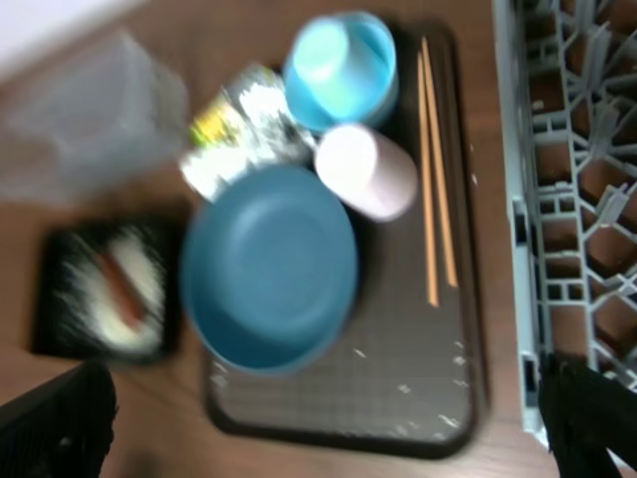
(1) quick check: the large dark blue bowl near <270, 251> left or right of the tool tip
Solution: left
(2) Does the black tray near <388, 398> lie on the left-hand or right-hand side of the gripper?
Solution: right
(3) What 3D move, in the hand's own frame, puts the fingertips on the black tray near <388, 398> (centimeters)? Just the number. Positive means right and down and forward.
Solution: [6.2, 22.0, 21.8]
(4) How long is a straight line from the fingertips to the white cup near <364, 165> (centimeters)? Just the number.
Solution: 26.0
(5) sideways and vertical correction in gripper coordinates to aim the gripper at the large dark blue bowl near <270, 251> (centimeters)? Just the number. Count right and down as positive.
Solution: [-5.3, 13.7]
